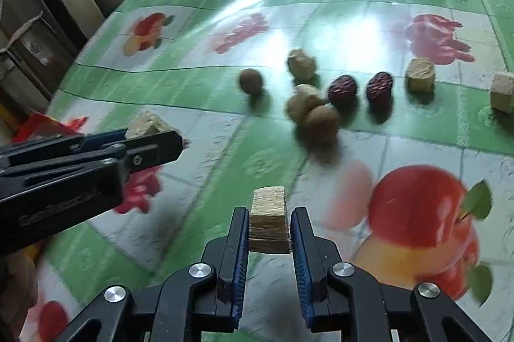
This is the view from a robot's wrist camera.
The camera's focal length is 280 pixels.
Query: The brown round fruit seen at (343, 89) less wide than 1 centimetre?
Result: no
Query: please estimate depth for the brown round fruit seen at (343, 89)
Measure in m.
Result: 0.184
